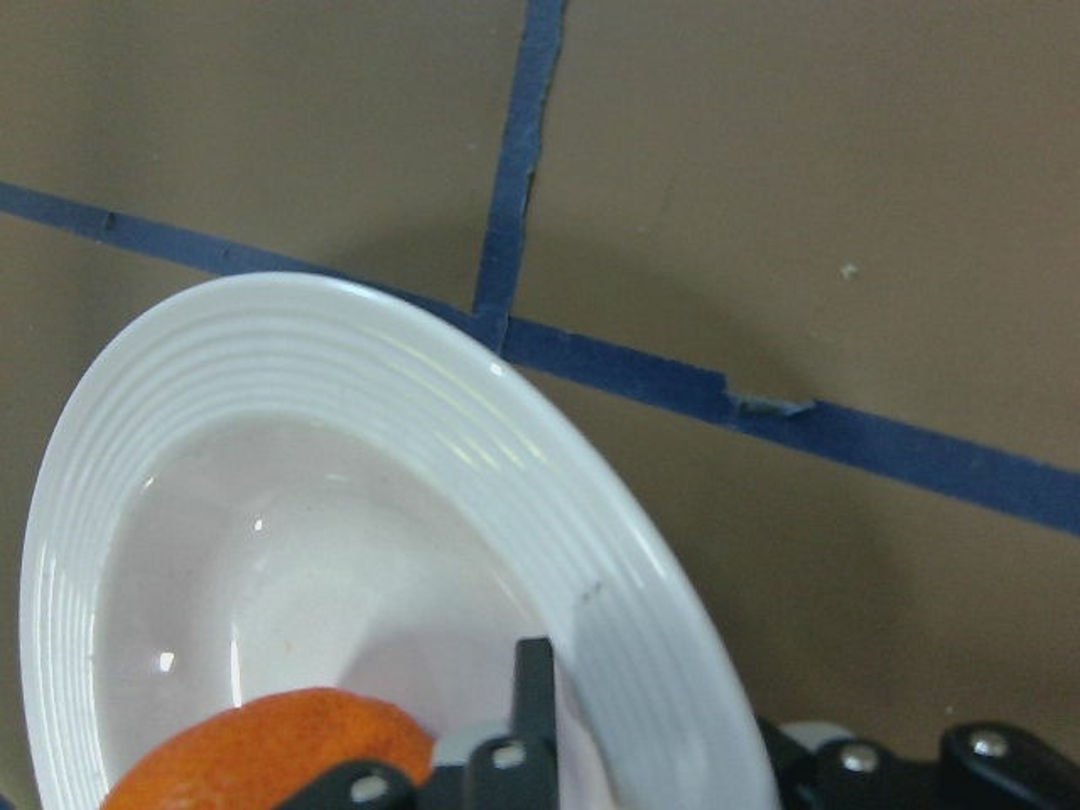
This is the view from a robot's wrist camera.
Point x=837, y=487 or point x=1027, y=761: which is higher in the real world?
point x=1027, y=761
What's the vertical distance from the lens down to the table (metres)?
0.146
